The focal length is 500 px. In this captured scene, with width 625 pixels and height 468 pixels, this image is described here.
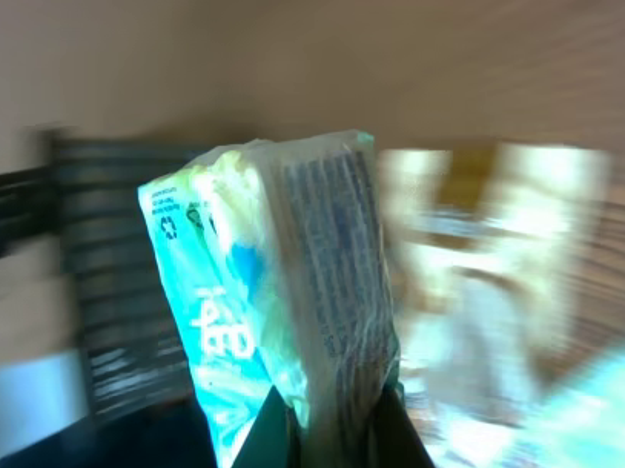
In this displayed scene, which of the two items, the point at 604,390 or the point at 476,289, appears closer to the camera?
the point at 604,390

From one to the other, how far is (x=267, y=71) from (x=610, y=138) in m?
0.478

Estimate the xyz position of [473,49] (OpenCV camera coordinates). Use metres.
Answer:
(0.099, -0.112, 0.295)

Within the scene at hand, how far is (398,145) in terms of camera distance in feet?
1.247

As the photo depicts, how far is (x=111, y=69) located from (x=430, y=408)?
0.894m

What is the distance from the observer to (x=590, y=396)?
0.223m

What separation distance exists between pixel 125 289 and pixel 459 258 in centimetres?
48.5

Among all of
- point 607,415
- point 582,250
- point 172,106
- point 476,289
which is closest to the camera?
point 607,415

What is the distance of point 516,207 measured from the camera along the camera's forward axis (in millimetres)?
265

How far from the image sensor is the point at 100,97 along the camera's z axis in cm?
96.9

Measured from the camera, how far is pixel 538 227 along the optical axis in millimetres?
251

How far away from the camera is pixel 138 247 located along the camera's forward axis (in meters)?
0.661

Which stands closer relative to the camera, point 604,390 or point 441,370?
point 604,390

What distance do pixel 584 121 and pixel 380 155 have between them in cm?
19.3

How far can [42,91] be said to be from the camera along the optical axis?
939mm

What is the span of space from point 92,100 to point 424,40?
2.641ft

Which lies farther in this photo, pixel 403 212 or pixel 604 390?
pixel 403 212

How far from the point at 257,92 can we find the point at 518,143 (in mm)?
467

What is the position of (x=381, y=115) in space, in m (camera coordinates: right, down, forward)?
(0.057, -0.096, 0.398)

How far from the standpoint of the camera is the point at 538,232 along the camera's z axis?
0.825 feet

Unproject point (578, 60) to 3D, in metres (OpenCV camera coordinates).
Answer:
(0.130, -0.085, 0.231)

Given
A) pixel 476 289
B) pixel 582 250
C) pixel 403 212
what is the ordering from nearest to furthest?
pixel 582 250
pixel 476 289
pixel 403 212

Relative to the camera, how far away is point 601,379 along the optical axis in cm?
22.0
